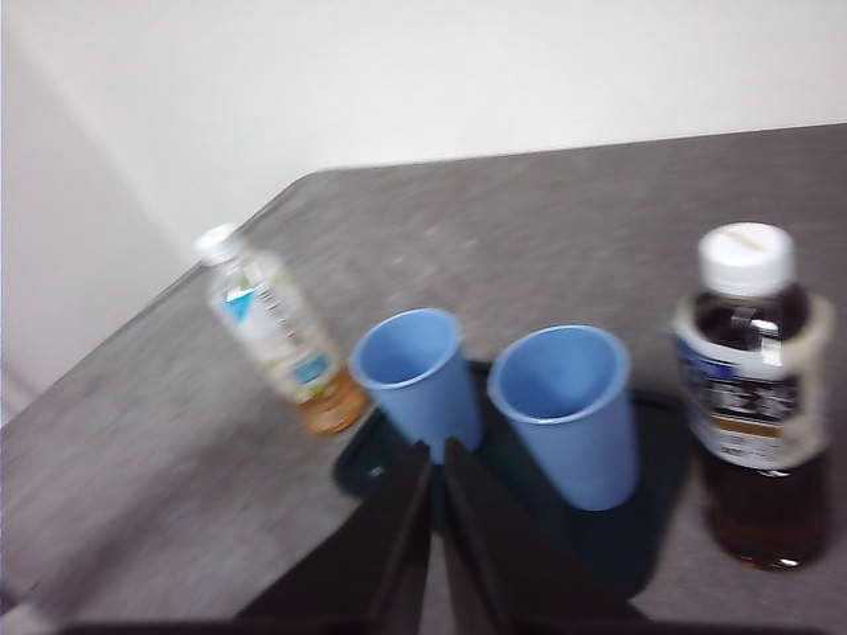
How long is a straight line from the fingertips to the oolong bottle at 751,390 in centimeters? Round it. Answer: 18
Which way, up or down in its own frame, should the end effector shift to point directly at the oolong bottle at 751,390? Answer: down
